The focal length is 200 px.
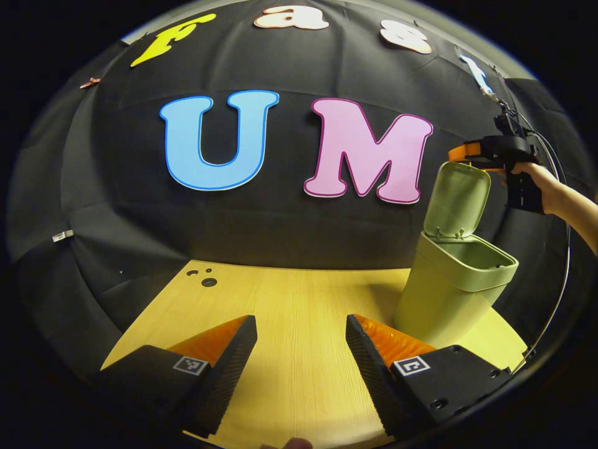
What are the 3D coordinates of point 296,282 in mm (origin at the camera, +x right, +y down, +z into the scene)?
(-7, 218, 640)

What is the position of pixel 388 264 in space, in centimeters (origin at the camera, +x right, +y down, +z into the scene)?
(32.0, 15.9, 65.1)

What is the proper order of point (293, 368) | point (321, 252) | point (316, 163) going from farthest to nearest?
1. point (321, 252)
2. point (316, 163)
3. point (293, 368)

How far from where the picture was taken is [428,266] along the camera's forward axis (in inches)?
13.82

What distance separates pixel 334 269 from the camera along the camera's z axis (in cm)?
68.7

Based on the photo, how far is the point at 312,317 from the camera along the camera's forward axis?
0.48 metres

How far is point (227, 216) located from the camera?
556mm

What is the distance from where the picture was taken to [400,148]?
46.9 cm

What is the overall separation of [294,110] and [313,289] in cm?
59.0

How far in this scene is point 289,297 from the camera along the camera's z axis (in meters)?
0.56

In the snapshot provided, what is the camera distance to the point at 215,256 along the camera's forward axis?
642mm

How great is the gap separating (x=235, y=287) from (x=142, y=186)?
0.47 metres

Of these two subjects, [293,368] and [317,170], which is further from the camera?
[317,170]

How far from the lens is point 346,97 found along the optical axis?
40.6 centimetres

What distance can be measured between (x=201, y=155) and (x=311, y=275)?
559 mm

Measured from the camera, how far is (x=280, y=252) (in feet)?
2.07

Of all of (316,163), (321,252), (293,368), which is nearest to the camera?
(293,368)

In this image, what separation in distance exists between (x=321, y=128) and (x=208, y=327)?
633mm

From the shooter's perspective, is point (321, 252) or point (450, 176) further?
point (321, 252)

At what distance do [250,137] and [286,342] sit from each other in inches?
22.23

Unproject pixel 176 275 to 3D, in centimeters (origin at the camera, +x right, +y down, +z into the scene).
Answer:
(-43.9, 20.3, 59.9)

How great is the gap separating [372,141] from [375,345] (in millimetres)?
519

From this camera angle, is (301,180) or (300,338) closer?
(300,338)
